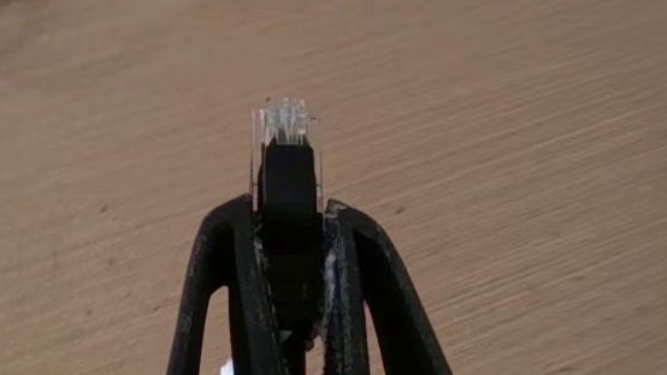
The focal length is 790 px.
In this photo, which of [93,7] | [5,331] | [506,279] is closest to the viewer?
[5,331]

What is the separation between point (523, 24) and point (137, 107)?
7.63 inches

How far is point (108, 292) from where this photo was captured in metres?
0.302

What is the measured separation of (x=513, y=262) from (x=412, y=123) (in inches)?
3.06

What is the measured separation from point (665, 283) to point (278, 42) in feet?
0.653

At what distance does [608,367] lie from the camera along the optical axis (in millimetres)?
318

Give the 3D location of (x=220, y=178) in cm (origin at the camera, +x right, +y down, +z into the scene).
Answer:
(-4.9, -0.4, 33.6)

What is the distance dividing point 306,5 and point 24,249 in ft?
0.598

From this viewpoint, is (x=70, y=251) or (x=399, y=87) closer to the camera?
(x=70, y=251)

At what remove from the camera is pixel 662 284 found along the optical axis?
0.341 meters

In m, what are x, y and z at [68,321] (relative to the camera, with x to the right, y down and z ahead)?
(-0.104, 0.052, 0.293)

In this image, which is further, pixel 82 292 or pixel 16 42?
pixel 16 42

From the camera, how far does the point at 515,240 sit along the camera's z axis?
1.120ft

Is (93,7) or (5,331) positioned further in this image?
(93,7)

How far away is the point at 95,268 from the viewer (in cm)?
30.6

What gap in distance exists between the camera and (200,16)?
381 millimetres

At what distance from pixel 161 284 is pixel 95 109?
0.091m

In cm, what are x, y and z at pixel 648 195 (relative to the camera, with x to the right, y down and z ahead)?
(13.5, 0.4, 36.4)

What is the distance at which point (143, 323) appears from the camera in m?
0.297

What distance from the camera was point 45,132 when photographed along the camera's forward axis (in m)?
0.334

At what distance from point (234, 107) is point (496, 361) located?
0.513 feet

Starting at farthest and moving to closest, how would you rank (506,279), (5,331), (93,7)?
(93,7) → (506,279) → (5,331)

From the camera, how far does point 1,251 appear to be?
30.3 cm
